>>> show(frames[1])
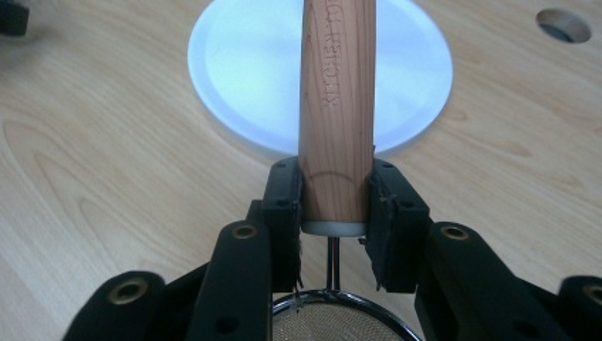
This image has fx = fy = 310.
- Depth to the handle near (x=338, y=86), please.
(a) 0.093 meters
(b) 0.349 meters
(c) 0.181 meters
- a
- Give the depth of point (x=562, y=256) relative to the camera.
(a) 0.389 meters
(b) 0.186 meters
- b
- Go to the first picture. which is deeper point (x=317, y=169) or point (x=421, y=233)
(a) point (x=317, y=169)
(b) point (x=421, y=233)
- a
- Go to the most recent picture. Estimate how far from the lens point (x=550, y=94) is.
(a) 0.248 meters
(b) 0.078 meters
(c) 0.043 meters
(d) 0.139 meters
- a
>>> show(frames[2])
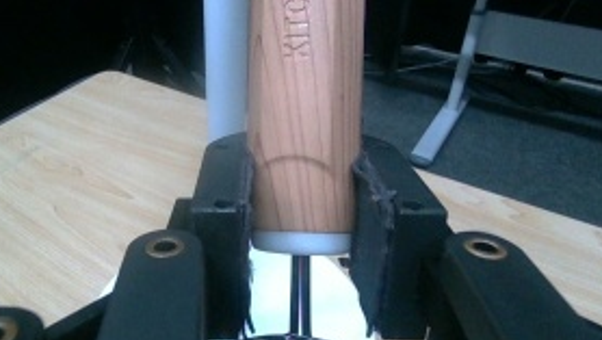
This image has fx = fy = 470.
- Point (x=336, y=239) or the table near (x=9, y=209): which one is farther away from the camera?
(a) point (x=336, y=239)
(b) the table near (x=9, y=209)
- b
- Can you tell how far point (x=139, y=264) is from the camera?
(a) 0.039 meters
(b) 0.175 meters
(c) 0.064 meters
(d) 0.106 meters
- c
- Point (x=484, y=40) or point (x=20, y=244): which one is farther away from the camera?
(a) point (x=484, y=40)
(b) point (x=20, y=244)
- a
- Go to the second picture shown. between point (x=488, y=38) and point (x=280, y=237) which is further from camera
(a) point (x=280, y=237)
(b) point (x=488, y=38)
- b
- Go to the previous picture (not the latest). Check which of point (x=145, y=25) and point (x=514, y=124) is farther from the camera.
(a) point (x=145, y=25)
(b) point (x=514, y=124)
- a
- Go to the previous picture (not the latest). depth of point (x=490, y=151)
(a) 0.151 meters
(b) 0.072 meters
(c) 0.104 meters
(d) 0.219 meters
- d
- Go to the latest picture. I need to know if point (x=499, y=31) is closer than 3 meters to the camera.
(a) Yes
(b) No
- a
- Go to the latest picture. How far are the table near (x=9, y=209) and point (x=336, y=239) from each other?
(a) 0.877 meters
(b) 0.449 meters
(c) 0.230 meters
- b
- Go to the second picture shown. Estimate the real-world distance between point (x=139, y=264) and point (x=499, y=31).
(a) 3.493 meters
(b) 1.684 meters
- b
